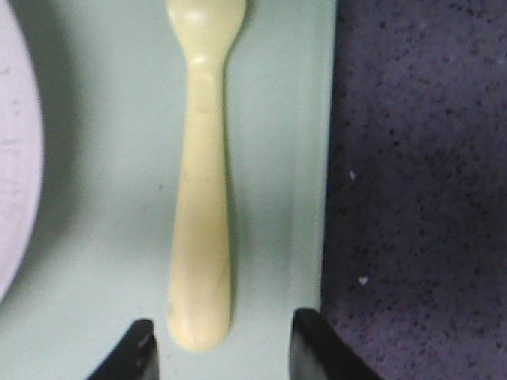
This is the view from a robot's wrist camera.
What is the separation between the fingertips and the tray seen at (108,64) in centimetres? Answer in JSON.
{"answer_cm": 11.9}

